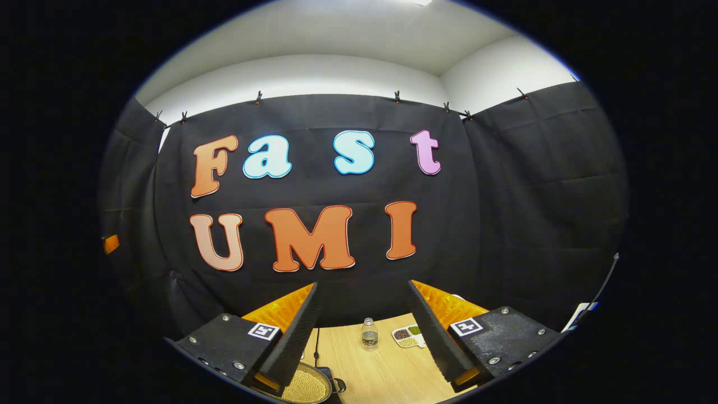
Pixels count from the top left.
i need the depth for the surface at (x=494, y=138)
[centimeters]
Approximately 78.3 cm.
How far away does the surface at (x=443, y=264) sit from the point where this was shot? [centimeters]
Approximately 88.0 cm.
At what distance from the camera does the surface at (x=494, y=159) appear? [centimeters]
Approximately 81.3 cm.
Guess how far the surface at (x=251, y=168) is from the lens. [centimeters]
Approximately 65.7 cm.
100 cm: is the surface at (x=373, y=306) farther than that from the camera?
No.
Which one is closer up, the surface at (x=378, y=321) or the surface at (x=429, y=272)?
The surface at (x=378, y=321).
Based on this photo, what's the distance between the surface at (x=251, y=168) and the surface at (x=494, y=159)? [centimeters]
Approximately 128.0 cm.
